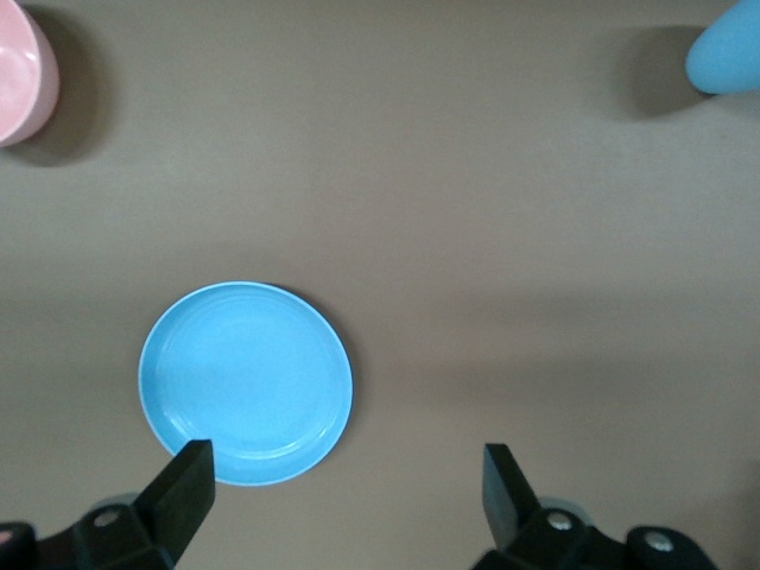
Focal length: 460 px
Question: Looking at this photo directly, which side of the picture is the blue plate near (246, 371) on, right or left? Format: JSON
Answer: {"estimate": "left"}

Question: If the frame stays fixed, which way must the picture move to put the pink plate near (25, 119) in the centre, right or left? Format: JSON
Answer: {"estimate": "right"}

